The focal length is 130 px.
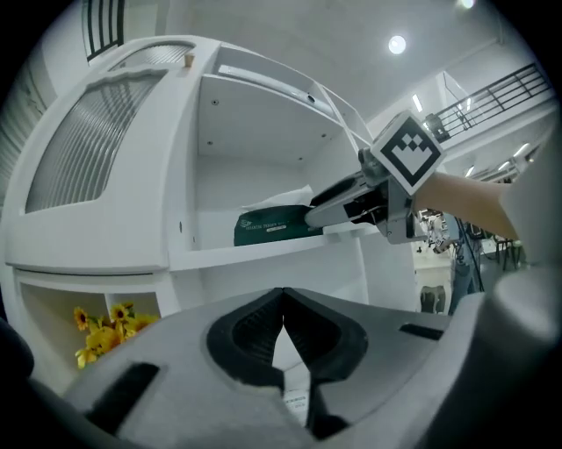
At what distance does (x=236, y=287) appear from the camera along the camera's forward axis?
32.0 centimetres

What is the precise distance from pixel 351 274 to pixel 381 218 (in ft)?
1.608

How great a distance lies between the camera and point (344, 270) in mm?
527

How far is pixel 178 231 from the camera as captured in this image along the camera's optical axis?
0.431 ft

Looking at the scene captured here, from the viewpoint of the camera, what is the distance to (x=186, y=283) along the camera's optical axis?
0.440 ft

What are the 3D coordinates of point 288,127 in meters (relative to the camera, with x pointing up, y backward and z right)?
(0.265, -0.318, 0.018)

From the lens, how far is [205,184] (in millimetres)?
341

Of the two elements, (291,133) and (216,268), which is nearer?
(216,268)

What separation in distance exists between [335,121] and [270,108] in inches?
7.44

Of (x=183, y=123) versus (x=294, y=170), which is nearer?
(x=183, y=123)

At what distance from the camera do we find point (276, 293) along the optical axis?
0.096 meters

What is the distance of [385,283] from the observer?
1.638 feet

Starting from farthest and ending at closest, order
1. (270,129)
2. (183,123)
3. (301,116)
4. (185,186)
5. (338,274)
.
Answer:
(338,274) → (270,129) → (301,116) → (185,186) → (183,123)

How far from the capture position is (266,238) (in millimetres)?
208

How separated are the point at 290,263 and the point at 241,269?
0.152m

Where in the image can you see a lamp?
(398, 44)

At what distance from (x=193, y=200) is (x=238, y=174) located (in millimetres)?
173

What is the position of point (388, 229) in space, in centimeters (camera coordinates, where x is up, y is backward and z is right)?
(-0.8, -15.6, 14.9)
